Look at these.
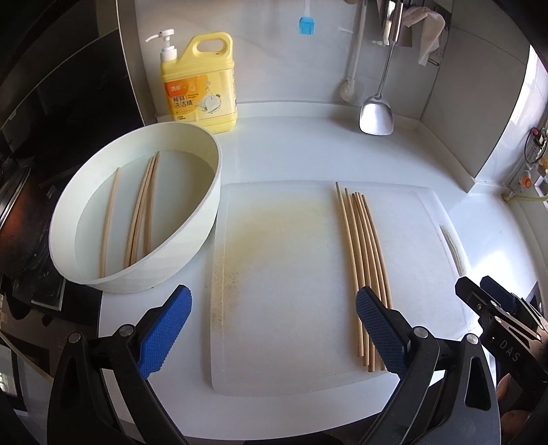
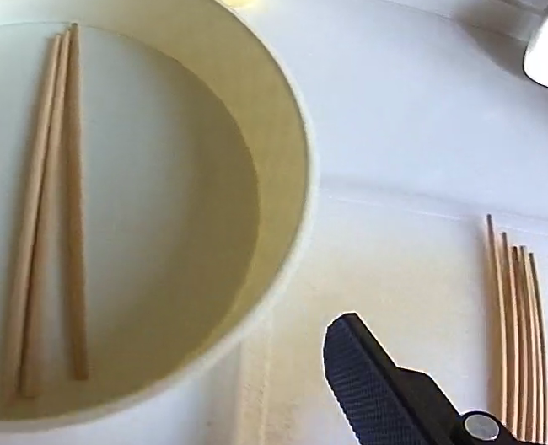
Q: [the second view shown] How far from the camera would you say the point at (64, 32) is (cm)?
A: 31.0 cm
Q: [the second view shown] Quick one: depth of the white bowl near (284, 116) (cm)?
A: 26.9 cm
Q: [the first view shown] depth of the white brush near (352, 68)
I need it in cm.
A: 35.7 cm
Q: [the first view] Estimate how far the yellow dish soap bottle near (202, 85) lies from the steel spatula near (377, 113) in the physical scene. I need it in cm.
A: 37.5 cm
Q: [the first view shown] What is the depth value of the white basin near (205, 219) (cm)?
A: 21.2 cm
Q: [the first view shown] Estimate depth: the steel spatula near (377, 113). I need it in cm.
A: 38.6 cm
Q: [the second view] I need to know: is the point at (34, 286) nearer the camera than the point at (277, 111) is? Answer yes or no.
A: Yes
